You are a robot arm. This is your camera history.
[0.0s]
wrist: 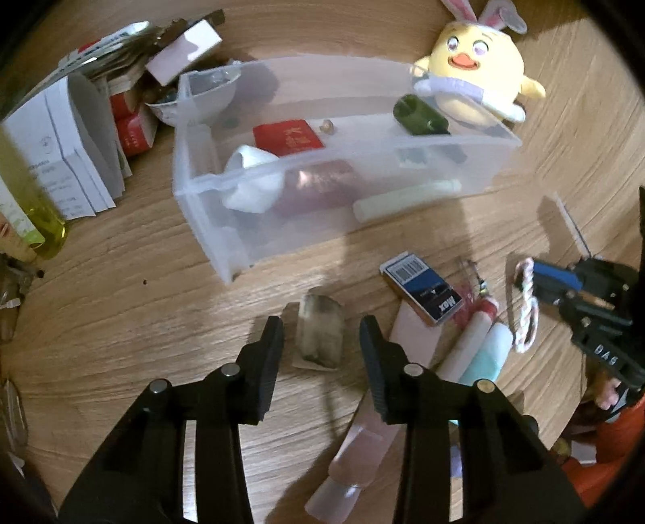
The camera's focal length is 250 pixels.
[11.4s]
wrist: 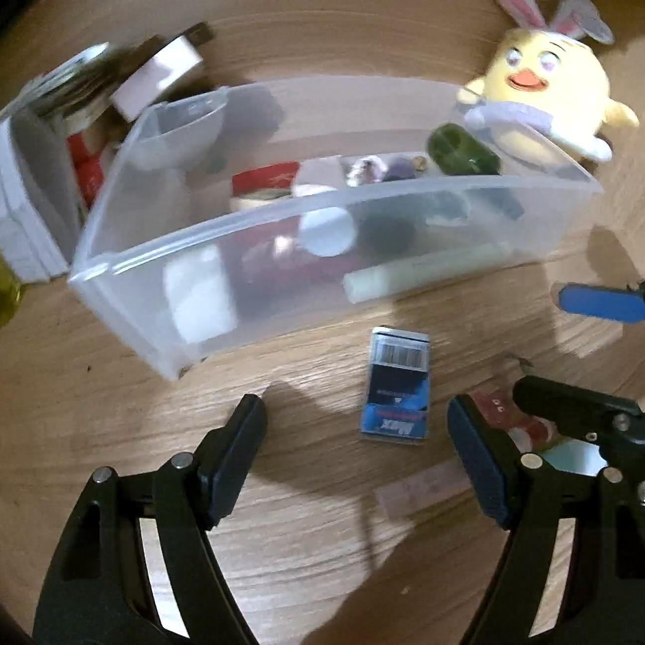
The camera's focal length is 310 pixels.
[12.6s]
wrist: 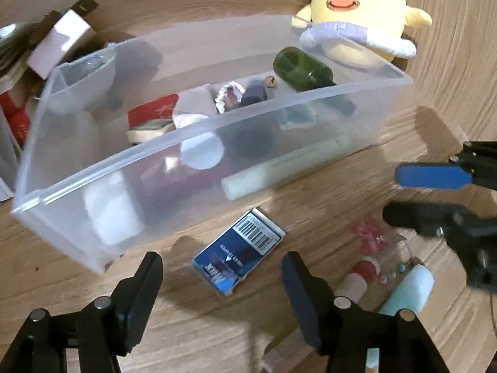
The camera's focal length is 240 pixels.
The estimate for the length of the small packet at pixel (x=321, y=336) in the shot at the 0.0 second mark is 40 millimetres.
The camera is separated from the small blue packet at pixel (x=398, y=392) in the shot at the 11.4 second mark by 124 millimetres.
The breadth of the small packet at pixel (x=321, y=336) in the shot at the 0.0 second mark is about 25 millimetres.
